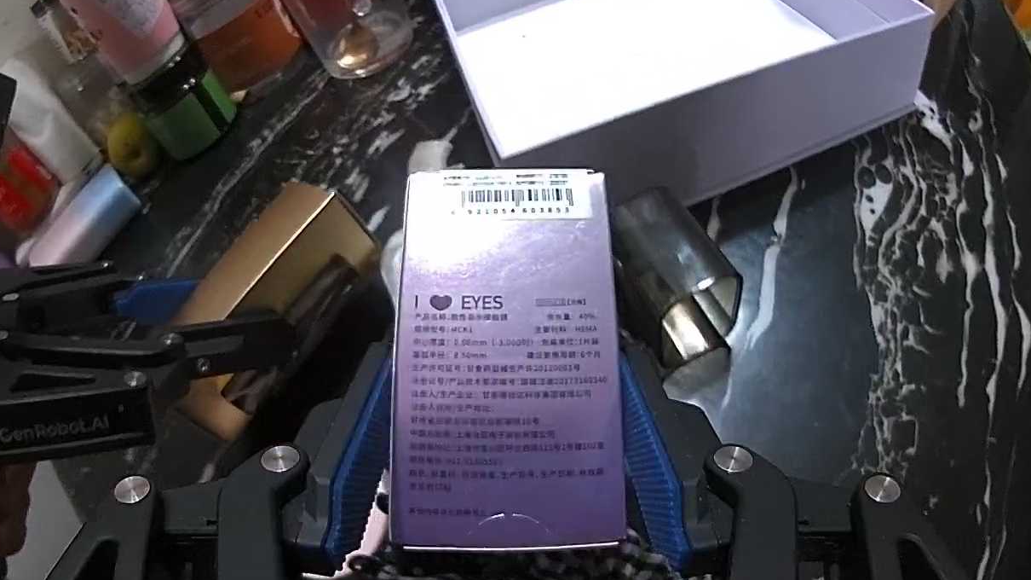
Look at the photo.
Ranking the lilac gift box near (638, 29) and the purple carton by depth, the farther comes out as the lilac gift box.
